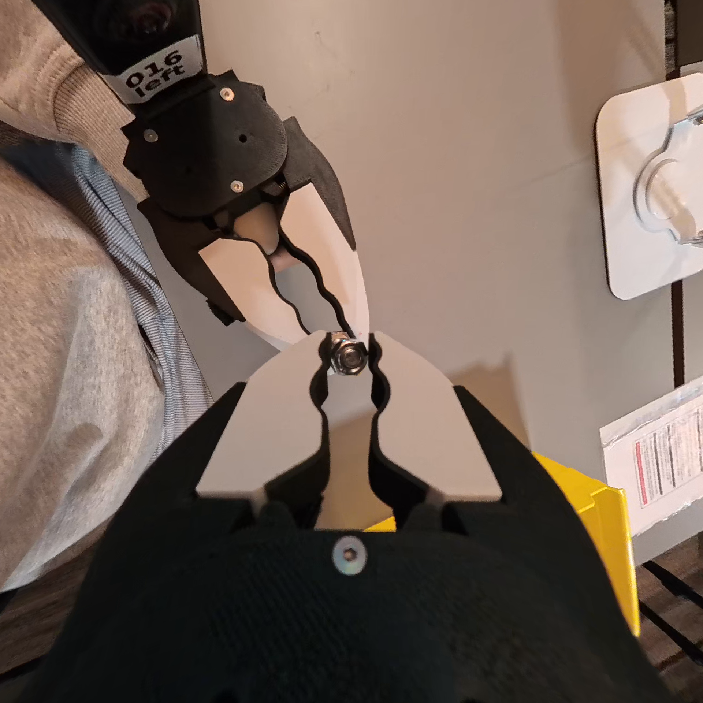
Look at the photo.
Query: Estimate the distance from the camera to pixel <602, 513>. In inches, please.
Result: Roughly 12.5 inches
Query: Estimate the distance from the camera to pixel <453, 289>. In inches, please.
Result: Roughly 12.8 inches
Query: Estimate the distance from the camera to pixel <255, 14>. In inches, please.
Result: Roughly 9.5 inches
Query: Estimate the distance from the camera to pixel <474, 29>. In inches, please.
Result: Roughly 11.0 inches
Query: Estimate the distance from the camera to pixel <310, 294>. In inches, please.
Result: Roughly 11.6 inches
Query: Estimate the distance from the camera to pixel <27, 256>. In inches, please.
Result: Roughly 9.0 inches
Query: Using depth, how far is pixel <474, 29> from pixel <27, 256>, in inches?
Result: Roughly 17.2 inches
